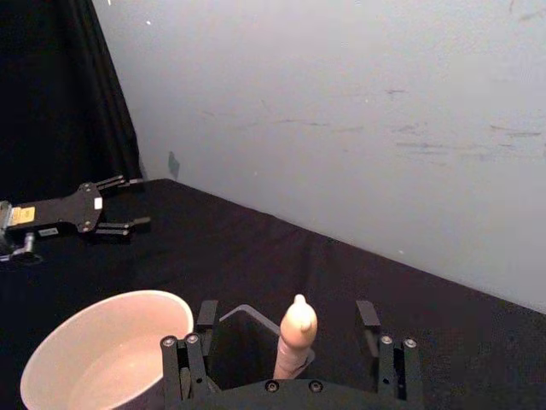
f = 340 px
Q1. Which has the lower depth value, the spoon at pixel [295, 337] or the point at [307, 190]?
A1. spoon at pixel [295, 337]

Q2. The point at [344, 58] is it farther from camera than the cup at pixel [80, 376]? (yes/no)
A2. Yes.

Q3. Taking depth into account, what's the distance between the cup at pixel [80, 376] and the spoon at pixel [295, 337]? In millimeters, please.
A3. 252

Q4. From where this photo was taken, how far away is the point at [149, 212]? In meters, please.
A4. 0.719

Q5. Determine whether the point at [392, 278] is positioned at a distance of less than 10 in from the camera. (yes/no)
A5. No.

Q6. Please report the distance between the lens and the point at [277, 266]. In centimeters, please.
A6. 47.3

